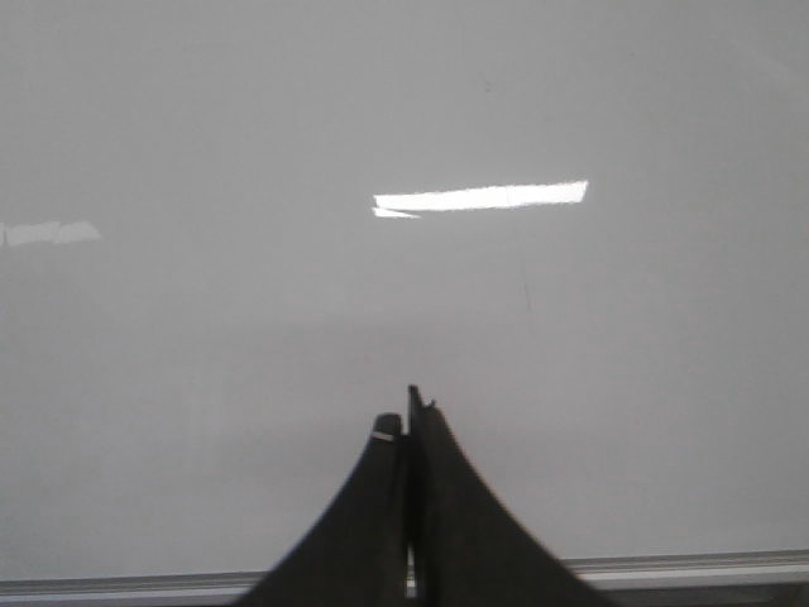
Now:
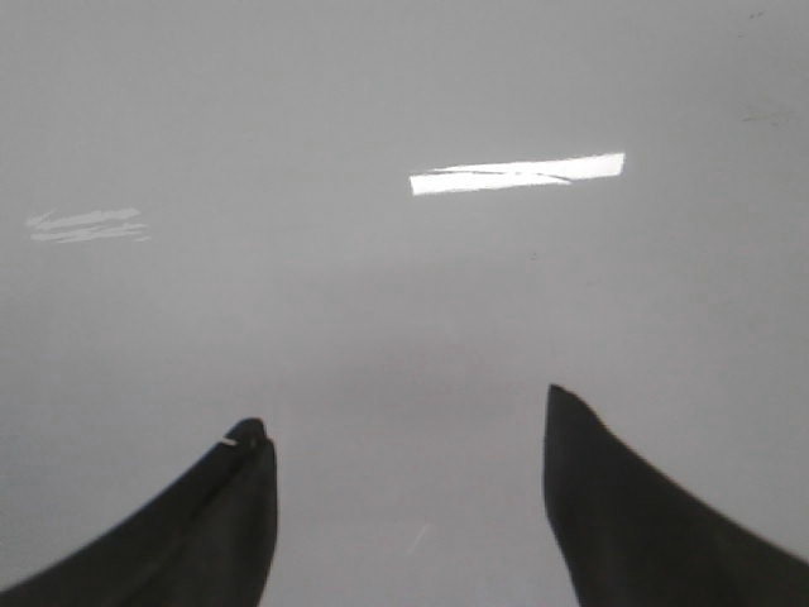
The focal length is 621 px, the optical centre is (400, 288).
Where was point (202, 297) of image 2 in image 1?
[102, 126]
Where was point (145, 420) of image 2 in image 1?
[28, 274]
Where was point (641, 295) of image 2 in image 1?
[605, 132]
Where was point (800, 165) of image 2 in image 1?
out of view
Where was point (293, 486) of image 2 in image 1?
[203, 356]
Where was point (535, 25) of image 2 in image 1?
out of view
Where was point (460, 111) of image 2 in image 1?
out of view
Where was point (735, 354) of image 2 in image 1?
[706, 203]
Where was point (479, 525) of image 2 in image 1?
hidden
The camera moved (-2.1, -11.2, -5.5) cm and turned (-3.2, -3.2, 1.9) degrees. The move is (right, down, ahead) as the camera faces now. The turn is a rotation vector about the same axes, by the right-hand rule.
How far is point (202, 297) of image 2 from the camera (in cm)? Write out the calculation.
Same point in image 1: (102, 126)
Lens distortion: small
Without the rotation = (102, 126) rotated by (3.2, 3.2, -1.9) degrees = (134, 102)
Parallax in y = 102 - 297 = -195 px
Pixels from centre = 102 - 288 = -186 px
Depth = (focal length * move down - pixels from centre * move ahead) / parallax = (621 * (-11.2) - (-186) * (-5.5)) / (-195) = (-6955.2 - 1023) / (-195) = -7978.2 / (-195) = 40.9 cm
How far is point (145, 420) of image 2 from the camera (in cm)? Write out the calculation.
Same point in image 1: (28, 274)
Lens distortion: small
Without the rotation = (28, 274) rotated by (3.2, 3.2, -1.9) degrees = (72, 252)
Parallax in y = 252 - 420 = -168 px
Pixels from centre = 252 - 288 = -36 px
Depth = (focal length * move down - pixels from centre * move ahead) / parallax = (621 * (-11.2) - (-36) * (-5.5)) / (-168) = (-6955.2 - 198) / (-168) = -7153.2 / (-168) = 42.6 cm
